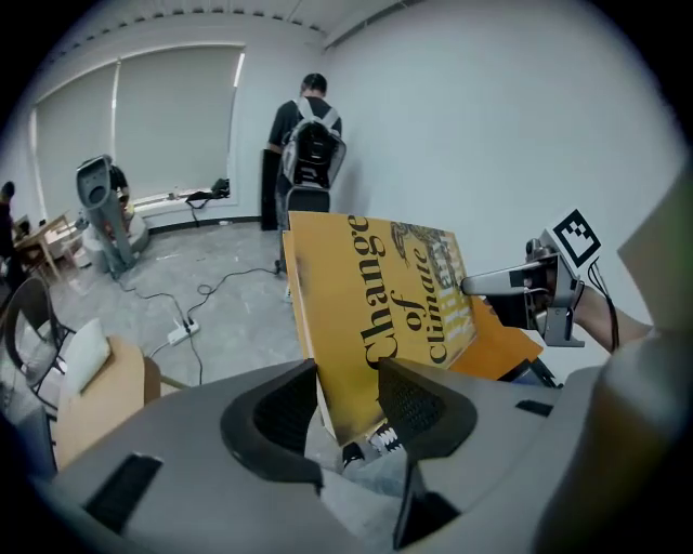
Question: Does point (271, 169) sit beyond the 1000 millimetres mark from the camera? (Y/N)
Answer: Y

Question: Determine whether point (240, 160) is positioned farther from the camera than point (266, 314). (Y/N)
Answer: Y

Question: For the log: distance between point (271, 169) and point (204, 255) in mm? Roughly is fine. Number only.
Answer: 1250

Question: Distance of point (266, 314) relative to point (337, 236) in mm? Roughly is fine. Number only.
Answer: 1161

Question: For point (204, 255) and point (395, 218), which is farther from the camera?
Answer: point (204, 255)

Question: Point (369, 152) vs point (337, 236), which is nearer the lens?
Answer: point (337, 236)

Question: What is the Euclidean distance between point (369, 152) and point (395, 218) in mm? Roughly is fine. Number only.
Answer: 612

